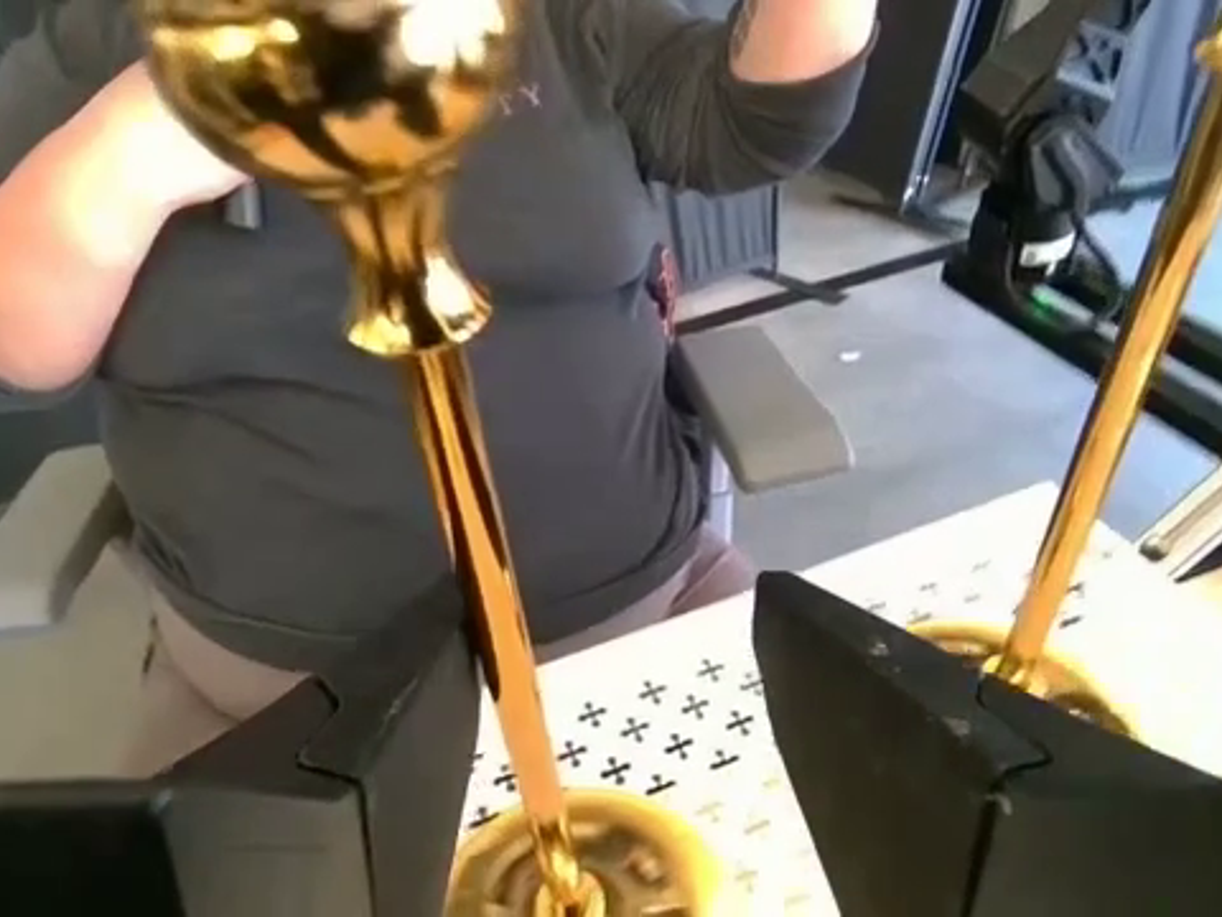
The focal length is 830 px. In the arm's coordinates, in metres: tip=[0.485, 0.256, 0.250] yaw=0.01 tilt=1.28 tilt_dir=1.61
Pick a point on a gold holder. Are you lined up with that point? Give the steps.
Gold holder: pixel (512, 676)
Spot straight below the gripper: (643, 892)
Gap right in the picture ≈ -0.016 m
Gap up in the picture ≈ -0.012 m (measured in the arm's xy plane; from this camera angle, the point appears above the landing spot)
Picture right, in the arm's axes = (cos(yaw), sin(yaw)) = (cos(0.01), sin(0.01)) = (1.000, 0.010)
Picture up, in the arm's axes = (-sin(yaw), cos(yaw)) = (-0.010, 1.000)
Move = gap right × picture right + gap up × picture up = -0.016 × (1.000, 0.010) + (-0.012) × (-0.010, 1.000) = (-0.016, -0.012) m
Goal = tip + move = (0.485, 0.256) + (-0.016, -0.012) = (0.469, 0.244) m
Distance to move = √((-0.016)² + (-0.012)²) = 0.02000 m
Lined up (within 0.02 m)? 0.02000 ≥ 0.02, so no
